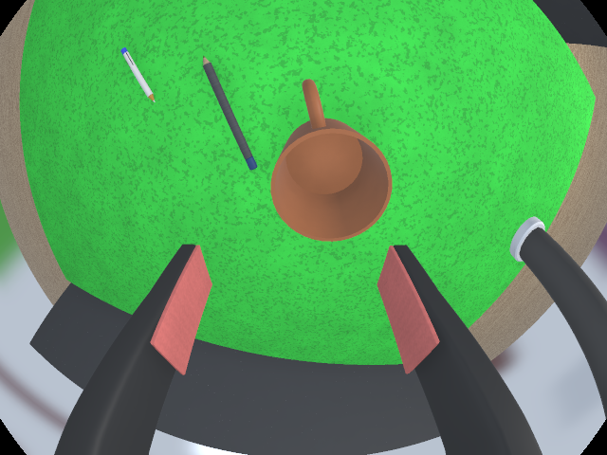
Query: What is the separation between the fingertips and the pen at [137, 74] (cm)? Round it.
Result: 27 cm
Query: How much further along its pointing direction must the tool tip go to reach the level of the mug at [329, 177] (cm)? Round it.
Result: 17 cm
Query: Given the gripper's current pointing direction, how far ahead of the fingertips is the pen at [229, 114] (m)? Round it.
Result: 0.17 m
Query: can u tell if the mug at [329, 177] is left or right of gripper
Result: right
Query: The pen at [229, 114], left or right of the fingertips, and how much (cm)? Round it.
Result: left 6 cm
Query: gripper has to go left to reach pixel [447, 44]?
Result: no
